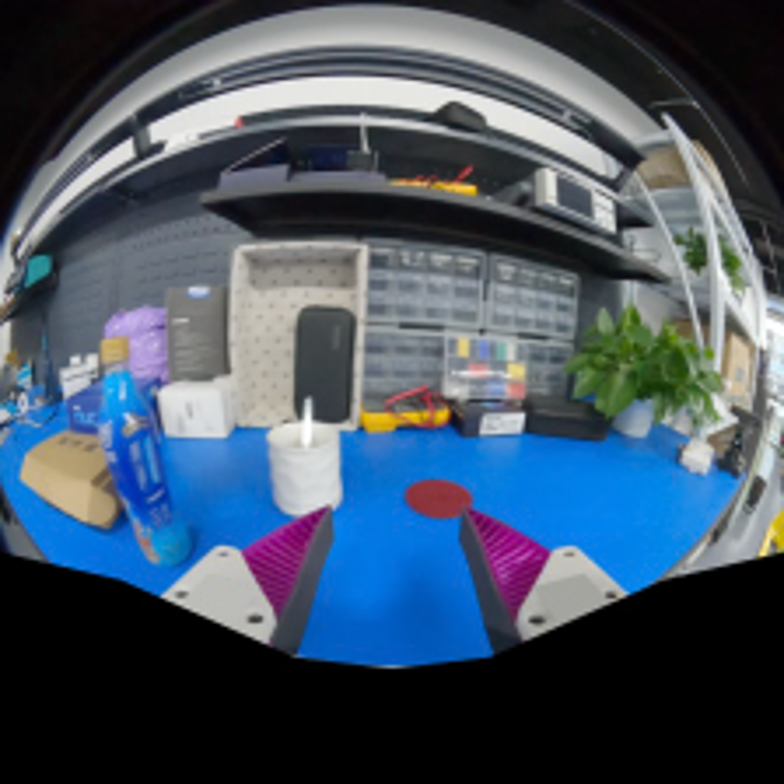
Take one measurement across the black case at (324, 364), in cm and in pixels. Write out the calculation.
Actual size ≈ 10.4 cm
Opposite edges: (295, 364), (351, 364)
Size in pixels = 351 − 295 = 56 px
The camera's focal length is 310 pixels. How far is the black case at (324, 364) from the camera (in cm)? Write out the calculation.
Distance from the camera = focal length × actual size / size in pixels = 310 × 10.4 / 56 = 57.6 cm
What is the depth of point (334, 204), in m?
0.52
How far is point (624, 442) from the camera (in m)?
0.56
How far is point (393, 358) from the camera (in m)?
0.67
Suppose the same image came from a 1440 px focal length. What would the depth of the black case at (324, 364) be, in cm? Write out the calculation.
Distance from the camera = focal length × actual size / size in pixels = 1440 × 10.4 / 56 = 267.4 cm
